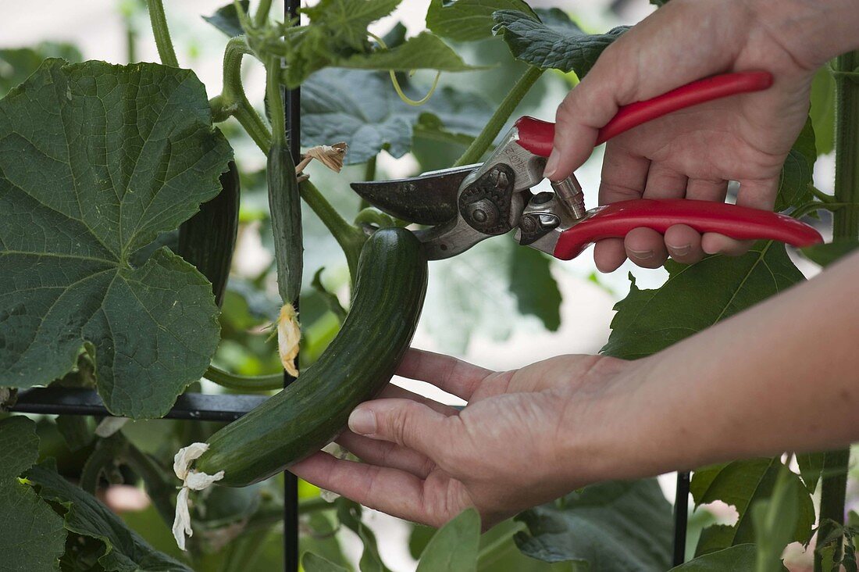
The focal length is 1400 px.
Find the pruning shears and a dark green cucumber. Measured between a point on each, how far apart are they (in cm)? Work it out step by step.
Pruning shears: at (564, 209), depth ≈ 65.2 cm
Dark green cucumber: at (334, 370), depth ≈ 61.7 cm
Gap across the image ≈ 12.8 cm
Depth gap = 65.2 - 61.7 = 3.5 cm
Distance = √(gap across the image² + depth gap²) = √(12.8² + 3.5²) = 13.3 cm
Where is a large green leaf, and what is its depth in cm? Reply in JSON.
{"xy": [696, 298], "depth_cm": 66.5}
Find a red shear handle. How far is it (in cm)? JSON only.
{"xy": [683, 214], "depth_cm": 62.8}
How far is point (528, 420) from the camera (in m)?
0.581
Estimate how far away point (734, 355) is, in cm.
51.4
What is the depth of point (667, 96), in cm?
61.2
